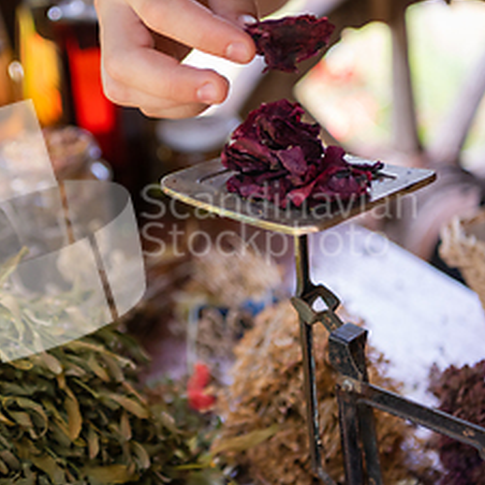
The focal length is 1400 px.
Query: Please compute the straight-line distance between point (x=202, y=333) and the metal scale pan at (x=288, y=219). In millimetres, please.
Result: Around 368 millimetres.
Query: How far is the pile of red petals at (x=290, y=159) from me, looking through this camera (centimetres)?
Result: Around 66.5 centimetres.
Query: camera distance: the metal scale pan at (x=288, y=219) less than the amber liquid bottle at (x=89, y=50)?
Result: Yes.
